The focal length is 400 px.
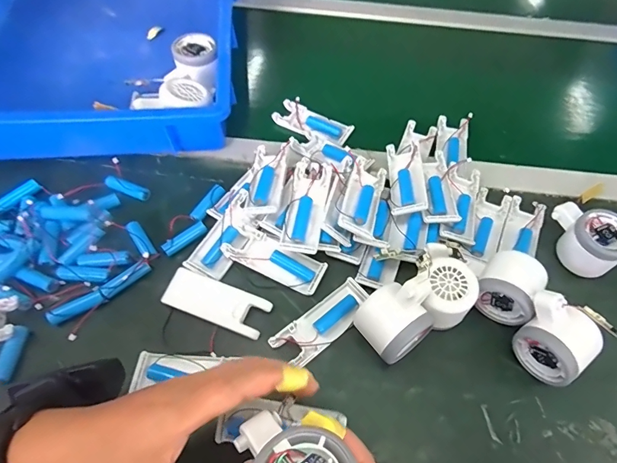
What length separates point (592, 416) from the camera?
0.331 meters

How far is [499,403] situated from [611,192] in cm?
31.8

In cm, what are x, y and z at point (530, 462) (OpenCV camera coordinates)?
(19.2, 20.0, 31.7)

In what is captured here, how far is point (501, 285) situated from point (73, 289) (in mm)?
424

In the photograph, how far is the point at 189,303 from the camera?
40.1 centimetres

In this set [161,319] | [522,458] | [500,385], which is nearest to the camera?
[522,458]

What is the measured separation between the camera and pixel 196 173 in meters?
0.503

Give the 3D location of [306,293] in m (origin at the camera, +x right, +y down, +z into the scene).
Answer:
(-0.001, 0.064, 0.409)

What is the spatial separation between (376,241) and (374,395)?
150 millimetres

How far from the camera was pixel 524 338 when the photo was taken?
0.348 meters

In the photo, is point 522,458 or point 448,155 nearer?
point 522,458

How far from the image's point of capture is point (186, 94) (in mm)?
483

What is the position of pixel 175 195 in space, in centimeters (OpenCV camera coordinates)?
(-15.6, -4.2, 49.3)

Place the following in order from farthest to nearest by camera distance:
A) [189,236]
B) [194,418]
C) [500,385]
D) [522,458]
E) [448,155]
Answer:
1. [448,155]
2. [189,236]
3. [500,385]
4. [522,458]
5. [194,418]

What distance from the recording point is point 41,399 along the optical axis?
27.4cm

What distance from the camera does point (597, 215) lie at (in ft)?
1.288

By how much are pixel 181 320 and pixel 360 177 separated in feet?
0.782

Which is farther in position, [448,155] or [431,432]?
[448,155]

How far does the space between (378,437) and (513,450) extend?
4.71 inches

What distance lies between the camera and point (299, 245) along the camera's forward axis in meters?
0.407

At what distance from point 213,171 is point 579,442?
0.472 m

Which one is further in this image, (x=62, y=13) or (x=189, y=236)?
(x=62, y=13)

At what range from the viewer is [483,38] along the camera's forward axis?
65.8 centimetres
